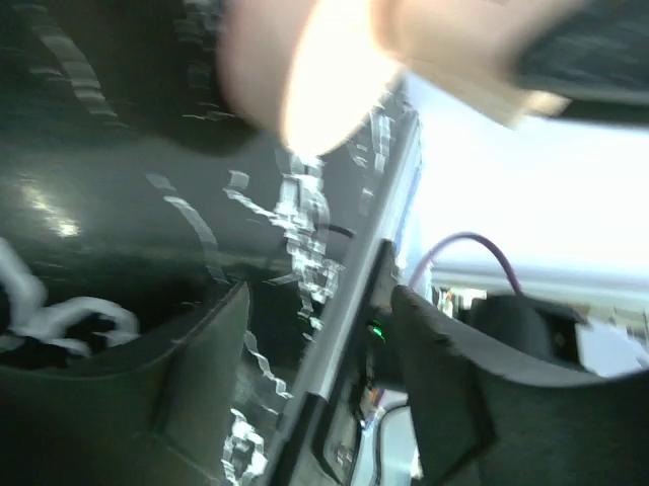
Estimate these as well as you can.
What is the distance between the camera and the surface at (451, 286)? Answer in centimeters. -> 66.8
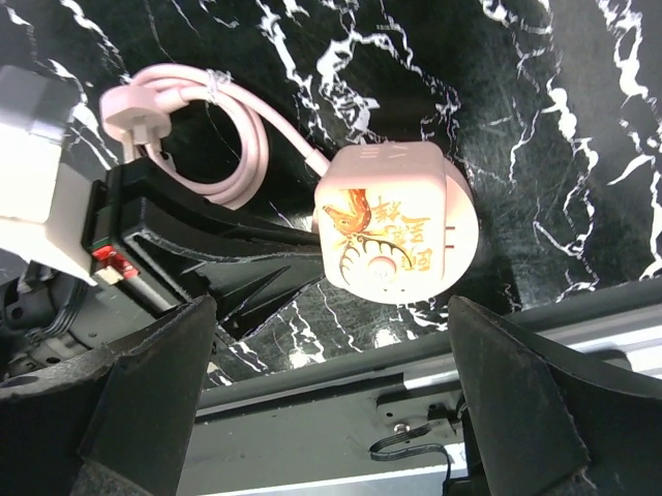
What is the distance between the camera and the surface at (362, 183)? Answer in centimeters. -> 16.8
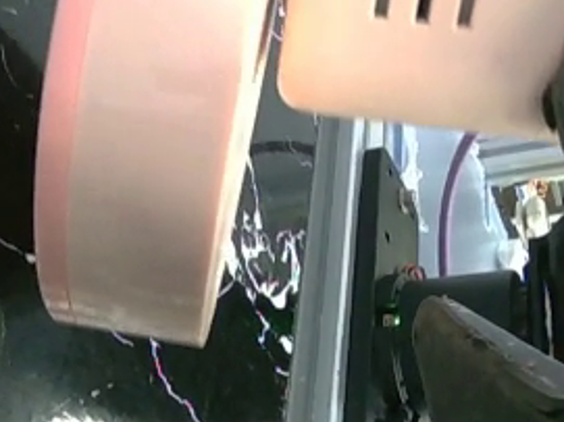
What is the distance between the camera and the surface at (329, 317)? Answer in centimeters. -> 35.6
